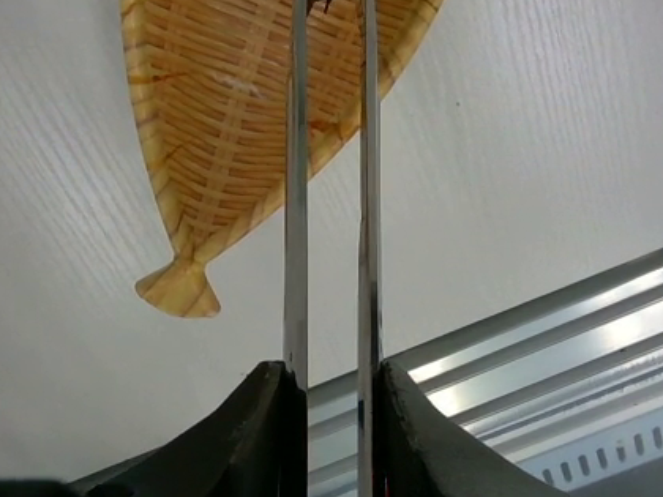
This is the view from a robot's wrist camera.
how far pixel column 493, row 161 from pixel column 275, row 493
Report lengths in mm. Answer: 203 mm.
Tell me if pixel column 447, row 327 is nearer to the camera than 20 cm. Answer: No.
